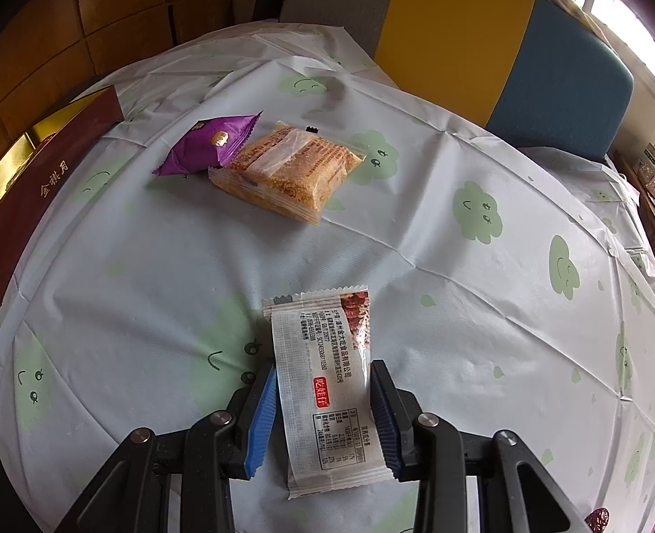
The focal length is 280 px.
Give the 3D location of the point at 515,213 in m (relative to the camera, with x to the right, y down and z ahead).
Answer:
(0.155, -0.048, 0.187)

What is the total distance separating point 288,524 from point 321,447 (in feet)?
0.135

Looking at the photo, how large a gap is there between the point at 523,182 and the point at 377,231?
0.609 feet

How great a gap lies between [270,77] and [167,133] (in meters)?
0.123

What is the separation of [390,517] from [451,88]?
0.858 m

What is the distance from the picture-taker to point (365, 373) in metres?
0.106

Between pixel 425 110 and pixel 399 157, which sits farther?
pixel 425 110

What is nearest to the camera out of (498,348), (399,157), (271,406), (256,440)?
(256,440)

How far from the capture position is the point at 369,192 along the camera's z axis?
0.568 feet

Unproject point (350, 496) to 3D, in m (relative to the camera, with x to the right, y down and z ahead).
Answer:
(0.010, 0.096, 0.087)

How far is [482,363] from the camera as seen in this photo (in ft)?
0.409

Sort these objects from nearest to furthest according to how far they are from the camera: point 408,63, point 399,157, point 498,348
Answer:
1. point 498,348
2. point 399,157
3. point 408,63

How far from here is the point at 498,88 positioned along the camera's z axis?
1.705ft

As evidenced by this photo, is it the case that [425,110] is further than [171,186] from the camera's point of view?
Yes

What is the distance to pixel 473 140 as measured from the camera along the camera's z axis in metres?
0.232

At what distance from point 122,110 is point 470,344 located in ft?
1.414

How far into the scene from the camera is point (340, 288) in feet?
0.421

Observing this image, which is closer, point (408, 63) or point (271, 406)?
point (271, 406)

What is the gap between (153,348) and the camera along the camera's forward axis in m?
0.109

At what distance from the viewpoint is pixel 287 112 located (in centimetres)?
21.6

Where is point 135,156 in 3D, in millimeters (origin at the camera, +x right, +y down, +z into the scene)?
(-164, -100, 182)

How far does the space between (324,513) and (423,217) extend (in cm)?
17.3

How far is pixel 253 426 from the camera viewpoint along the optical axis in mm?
70
